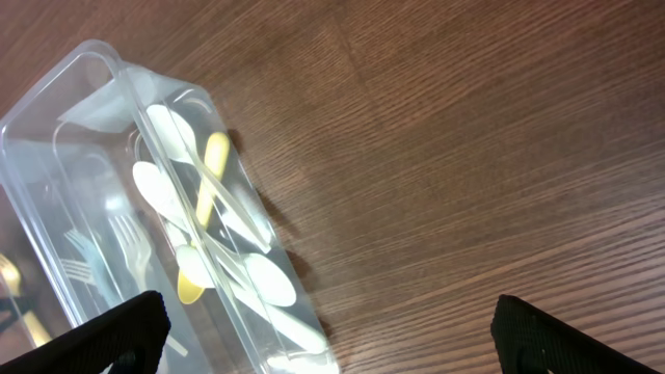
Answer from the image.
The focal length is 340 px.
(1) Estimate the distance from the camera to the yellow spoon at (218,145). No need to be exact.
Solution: 28 cm
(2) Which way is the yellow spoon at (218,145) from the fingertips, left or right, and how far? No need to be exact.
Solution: 9 cm left
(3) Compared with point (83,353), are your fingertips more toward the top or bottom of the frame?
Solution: top
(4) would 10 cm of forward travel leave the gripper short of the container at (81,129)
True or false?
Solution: true
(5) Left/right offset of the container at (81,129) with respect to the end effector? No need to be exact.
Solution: 22 cm left
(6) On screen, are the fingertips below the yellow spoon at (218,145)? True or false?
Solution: true
